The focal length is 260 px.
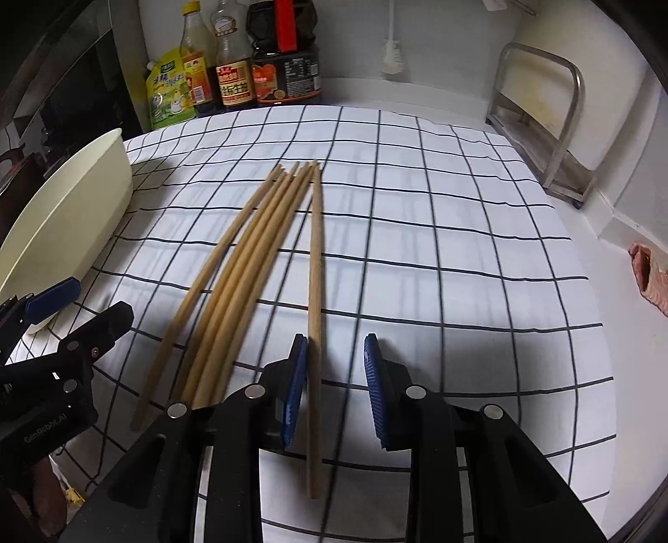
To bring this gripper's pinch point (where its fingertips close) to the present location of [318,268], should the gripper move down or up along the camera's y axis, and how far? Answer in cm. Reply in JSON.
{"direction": "up", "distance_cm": 4.7}

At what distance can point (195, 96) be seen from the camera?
0.998 ft

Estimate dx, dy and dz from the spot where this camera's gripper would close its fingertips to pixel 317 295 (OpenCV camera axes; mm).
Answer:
(-12, -31, 17)

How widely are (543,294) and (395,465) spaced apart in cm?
14.4

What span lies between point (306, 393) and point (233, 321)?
57 mm

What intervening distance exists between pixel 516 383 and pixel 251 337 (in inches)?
5.93

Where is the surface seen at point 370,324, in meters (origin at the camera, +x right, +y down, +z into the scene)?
(0.019, 0.021, 0.137)

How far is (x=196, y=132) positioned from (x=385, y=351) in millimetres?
373

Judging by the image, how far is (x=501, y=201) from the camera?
184mm

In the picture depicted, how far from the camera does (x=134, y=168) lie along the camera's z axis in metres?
0.271

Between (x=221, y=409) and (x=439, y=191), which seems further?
(x=439, y=191)

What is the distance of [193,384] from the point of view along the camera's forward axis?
0.115m

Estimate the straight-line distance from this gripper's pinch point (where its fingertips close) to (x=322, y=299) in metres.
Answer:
0.034

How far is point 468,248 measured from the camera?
0.162 m

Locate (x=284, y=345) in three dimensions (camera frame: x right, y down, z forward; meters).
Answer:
(-0.027, 0.032, 0.131)

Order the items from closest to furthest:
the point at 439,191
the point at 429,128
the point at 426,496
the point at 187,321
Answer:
the point at 426,496 < the point at 187,321 < the point at 439,191 < the point at 429,128

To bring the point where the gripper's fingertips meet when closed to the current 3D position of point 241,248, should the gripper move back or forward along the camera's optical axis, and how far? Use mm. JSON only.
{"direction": "forward", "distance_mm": 36}

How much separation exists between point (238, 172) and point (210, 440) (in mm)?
233

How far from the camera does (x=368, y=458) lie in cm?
9.8

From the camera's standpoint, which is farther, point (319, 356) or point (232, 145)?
point (232, 145)

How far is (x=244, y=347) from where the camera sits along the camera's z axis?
0.130 metres

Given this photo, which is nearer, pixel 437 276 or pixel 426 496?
pixel 426 496

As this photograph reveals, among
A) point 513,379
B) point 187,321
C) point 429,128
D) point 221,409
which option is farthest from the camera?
point 429,128

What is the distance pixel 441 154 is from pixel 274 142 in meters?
0.185

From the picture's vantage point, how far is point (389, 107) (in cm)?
33.2

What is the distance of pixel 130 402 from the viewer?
0.107 m

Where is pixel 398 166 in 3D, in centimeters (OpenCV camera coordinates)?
(5.9, -11.2, 21.8)
